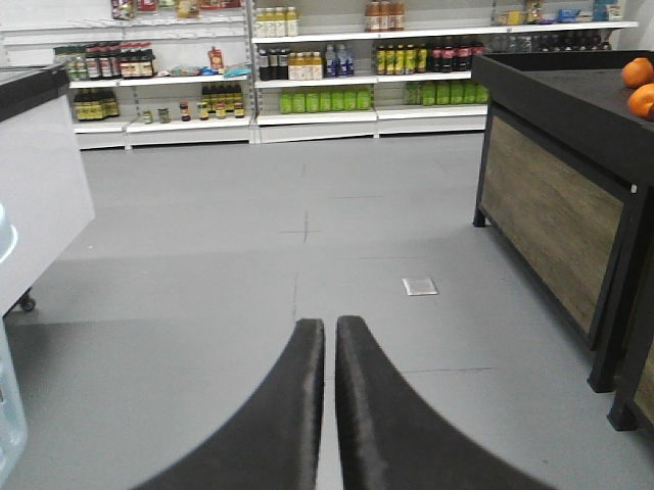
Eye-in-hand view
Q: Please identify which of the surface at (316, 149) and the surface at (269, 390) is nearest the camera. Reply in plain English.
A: When the surface at (316, 149) and the surface at (269, 390) are compared by distance to the camera, the closer is the surface at (269, 390).
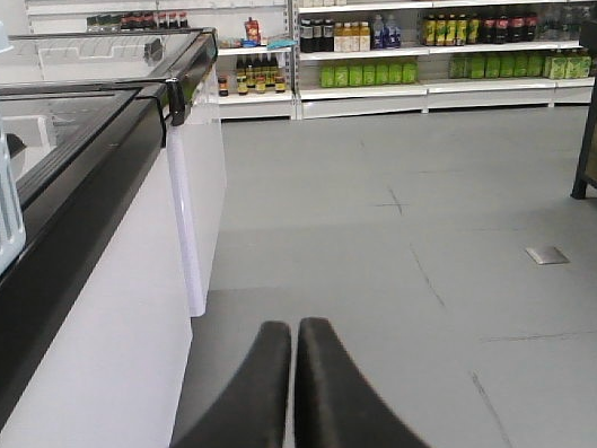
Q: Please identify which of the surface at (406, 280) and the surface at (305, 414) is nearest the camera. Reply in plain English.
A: When the surface at (406, 280) and the surface at (305, 414) are compared by distance to the camera, the closer is the surface at (305, 414).
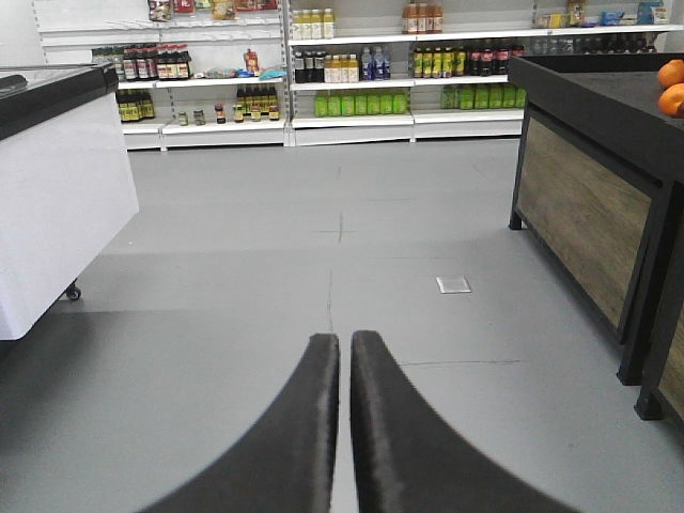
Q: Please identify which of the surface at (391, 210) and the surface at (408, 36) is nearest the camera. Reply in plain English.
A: When the surface at (391, 210) and the surface at (408, 36) are compared by distance to the camera, the closer is the surface at (391, 210).
